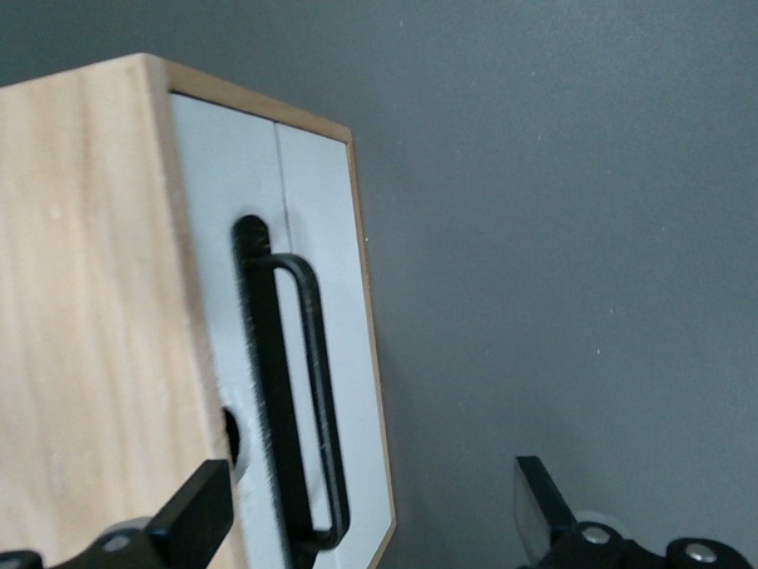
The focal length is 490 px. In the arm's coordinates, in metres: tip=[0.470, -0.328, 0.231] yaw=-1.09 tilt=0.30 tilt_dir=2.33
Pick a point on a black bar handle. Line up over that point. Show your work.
Black bar handle: at (323, 401)
Where the gripper would land: (477, 334)
Offset right in the picture ~ -0.055 m
Offset up in the picture ~ -0.002 m
Picture right, in the arm's axes = (cos(yaw), sin(yaw)) = (cos(-1.09), sin(-1.09)) = (0.462, -0.887)
Picture up, in the arm's axes = (-sin(yaw), cos(yaw)) = (0.887, 0.462)
Move = offset right * picture right + offset up * picture up = -0.055 * (0.462, -0.887) + (-0.002) * (0.887, 0.462) = (-0.027, 0.048) m
Goal = tip + move = (0.470, -0.328) + (-0.027, 0.048) = (0.443, -0.280) m
Distance to move = sqrt((-0.027)**2 + 0.048**2) = 0.055 m
Lined up to begin with (within 0.02 m)? 0.055 >= 0.02, so no
